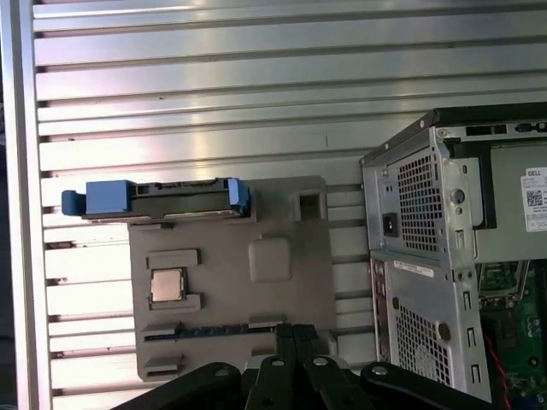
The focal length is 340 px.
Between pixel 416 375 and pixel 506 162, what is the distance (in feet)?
0.589

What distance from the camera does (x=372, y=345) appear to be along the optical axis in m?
0.373

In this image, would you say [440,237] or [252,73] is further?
[252,73]

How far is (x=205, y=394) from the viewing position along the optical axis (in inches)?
4.01

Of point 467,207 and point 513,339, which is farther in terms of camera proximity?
point 513,339

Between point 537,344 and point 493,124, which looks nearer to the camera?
point 493,124

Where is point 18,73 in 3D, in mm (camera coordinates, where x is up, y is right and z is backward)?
(154, -287, -379)

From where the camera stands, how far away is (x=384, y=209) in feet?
1.154

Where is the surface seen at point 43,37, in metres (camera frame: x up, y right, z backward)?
(0.198, -0.263, -0.384)

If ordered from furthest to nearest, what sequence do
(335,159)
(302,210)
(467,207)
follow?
(335,159), (302,210), (467,207)

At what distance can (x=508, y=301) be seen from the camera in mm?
360

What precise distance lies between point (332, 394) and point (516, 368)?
0.381 metres

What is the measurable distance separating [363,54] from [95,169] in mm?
333

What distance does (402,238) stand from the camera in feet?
1.025

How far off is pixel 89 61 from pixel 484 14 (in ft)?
1.515

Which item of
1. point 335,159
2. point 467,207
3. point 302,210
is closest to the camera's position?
point 467,207

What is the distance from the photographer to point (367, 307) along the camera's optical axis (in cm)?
37.6

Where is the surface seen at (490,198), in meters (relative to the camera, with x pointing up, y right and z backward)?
(0.007, 0.138, -0.212)

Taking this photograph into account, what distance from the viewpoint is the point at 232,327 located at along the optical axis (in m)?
0.357

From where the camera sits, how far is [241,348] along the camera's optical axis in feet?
1.182

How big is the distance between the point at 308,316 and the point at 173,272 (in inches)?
5.98

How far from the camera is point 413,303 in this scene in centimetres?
26.5
